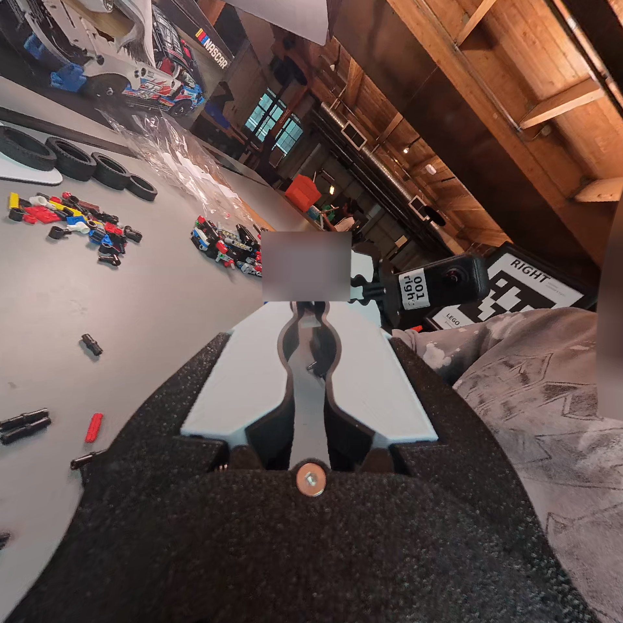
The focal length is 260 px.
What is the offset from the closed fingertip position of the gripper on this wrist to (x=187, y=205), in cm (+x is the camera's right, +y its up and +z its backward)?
(-23.1, 18.3, -33.6)

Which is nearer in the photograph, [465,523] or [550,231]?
[465,523]

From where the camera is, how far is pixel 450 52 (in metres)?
3.065

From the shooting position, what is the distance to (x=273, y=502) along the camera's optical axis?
48 mm

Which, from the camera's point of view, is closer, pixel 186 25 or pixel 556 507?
pixel 556 507

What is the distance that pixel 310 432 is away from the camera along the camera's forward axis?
267mm

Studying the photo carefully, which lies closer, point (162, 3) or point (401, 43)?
point (162, 3)

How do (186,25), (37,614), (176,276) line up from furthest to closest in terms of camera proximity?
(186,25) → (176,276) → (37,614)

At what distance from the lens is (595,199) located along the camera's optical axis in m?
3.155

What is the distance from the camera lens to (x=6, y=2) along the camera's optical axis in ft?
1.013

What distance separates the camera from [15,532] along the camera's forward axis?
101 millimetres

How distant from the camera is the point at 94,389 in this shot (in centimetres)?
15.6

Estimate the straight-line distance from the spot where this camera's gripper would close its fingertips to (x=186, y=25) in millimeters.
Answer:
614

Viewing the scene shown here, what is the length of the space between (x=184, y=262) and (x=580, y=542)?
1.432 ft

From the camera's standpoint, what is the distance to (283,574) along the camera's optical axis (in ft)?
0.133

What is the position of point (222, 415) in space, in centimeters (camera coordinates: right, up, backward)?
(-2.3, -2.7, -6.8)

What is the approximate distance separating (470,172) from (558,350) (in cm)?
420.3

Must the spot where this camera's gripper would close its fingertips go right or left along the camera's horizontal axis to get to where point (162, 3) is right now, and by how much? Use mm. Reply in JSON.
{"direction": "left", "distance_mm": 234}

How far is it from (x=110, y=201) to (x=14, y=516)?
0.329m

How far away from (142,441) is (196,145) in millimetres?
732

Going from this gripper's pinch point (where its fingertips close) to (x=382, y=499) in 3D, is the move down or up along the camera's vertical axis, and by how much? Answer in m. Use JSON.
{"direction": "down", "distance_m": 0.050}

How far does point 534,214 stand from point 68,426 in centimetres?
502.3

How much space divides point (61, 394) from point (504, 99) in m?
4.762

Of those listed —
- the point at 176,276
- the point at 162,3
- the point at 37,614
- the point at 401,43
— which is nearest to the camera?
the point at 37,614

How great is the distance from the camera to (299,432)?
25.6 cm

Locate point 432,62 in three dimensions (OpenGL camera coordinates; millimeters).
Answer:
(1468, 3037, -3183)

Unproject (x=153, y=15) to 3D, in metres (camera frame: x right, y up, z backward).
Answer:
(-0.250, 0.469, -0.415)
